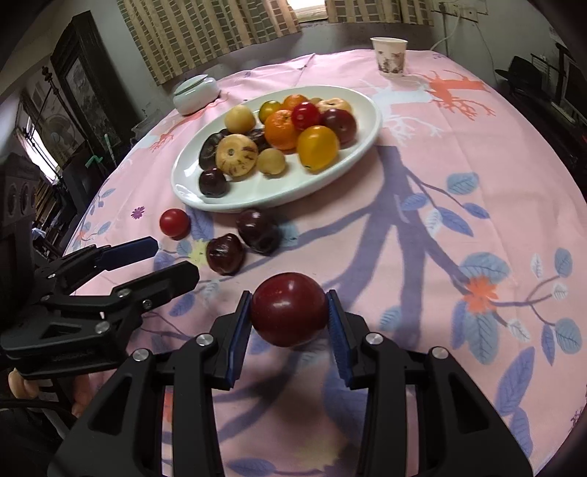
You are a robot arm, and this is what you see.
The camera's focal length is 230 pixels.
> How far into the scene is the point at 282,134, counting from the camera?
It's about 8.5 in away.
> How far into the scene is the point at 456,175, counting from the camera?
It's about 6.5 in away.
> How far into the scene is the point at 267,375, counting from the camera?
It's about 4.9 in away.
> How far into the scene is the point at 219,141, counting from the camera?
It's about 9.6 in away.
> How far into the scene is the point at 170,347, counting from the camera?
It's about 5.8 in away.
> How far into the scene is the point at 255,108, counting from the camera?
It's about 12.3 in away.
